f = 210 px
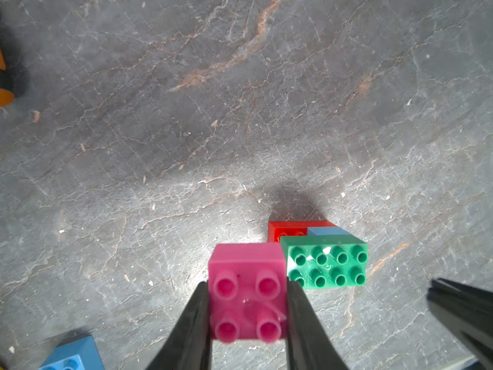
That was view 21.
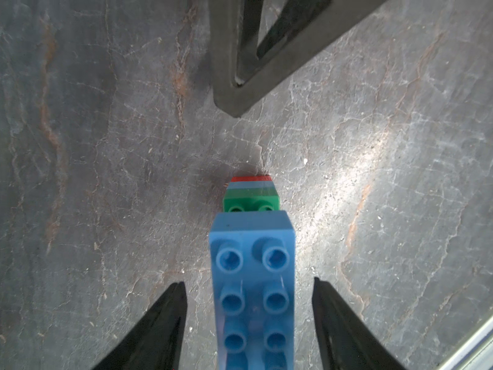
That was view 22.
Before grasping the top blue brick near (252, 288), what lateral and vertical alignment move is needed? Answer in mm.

Approximately 3 mm to the right and 21 mm up.

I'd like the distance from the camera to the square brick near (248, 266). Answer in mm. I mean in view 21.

Depth: 83 mm.

